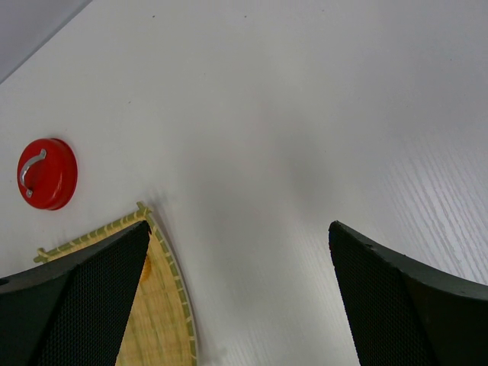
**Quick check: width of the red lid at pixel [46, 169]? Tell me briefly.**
Best guess: 8.0 cm.

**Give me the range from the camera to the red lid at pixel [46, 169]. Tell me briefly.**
42.6 cm from the camera.

